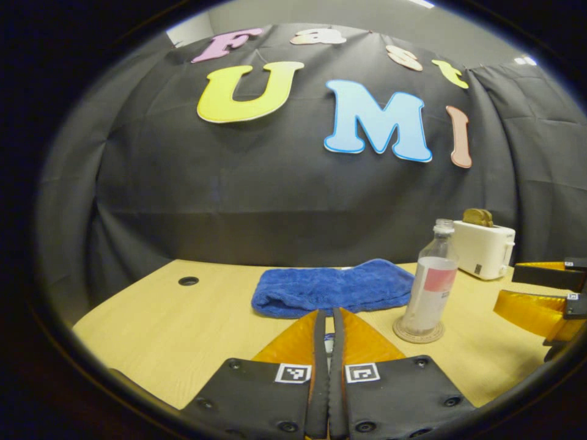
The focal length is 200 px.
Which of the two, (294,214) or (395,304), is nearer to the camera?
(395,304)

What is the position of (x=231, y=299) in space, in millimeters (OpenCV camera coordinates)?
(-132, 180, 354)

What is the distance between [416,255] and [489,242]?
1.101ft

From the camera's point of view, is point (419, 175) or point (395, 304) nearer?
point (395, 304)

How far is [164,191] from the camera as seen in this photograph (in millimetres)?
612

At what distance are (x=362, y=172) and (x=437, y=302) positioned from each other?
1.836ft

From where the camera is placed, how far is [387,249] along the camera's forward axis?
0.646 metres

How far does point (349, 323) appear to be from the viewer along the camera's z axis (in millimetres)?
105

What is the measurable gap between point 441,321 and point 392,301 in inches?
4.59

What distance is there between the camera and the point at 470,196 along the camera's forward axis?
1.828 ft

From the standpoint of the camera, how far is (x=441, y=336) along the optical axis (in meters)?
0.186

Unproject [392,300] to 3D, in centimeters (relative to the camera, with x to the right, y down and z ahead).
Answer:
(19.3, 18.9, 32.7)

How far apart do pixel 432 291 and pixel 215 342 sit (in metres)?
0.321

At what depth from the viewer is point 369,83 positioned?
1.816 ft

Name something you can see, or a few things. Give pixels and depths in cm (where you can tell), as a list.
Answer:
- wooden table (180,342)
- bottle (431,284): 20.0 cm

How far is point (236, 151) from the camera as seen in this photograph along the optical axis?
626 mm

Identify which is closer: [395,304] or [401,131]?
[395,304]

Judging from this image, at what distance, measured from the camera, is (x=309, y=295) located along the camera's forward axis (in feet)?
1.193
